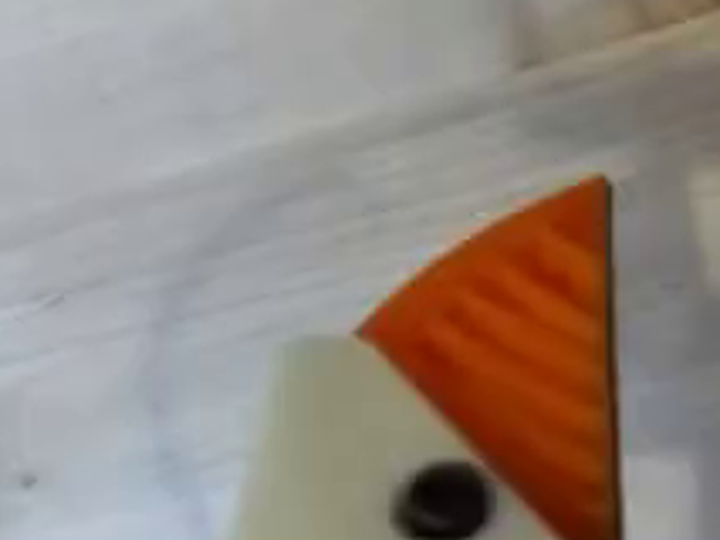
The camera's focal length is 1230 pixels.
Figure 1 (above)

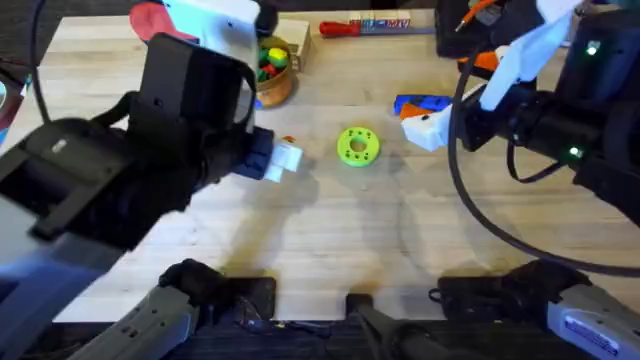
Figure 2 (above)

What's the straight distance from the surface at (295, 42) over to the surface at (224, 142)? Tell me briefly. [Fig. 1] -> It comes to 3.6 cm.
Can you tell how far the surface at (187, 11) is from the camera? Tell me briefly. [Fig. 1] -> Estimated at 38.2 cm.
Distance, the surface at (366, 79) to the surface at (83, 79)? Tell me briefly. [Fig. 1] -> I get 8.9 cm.
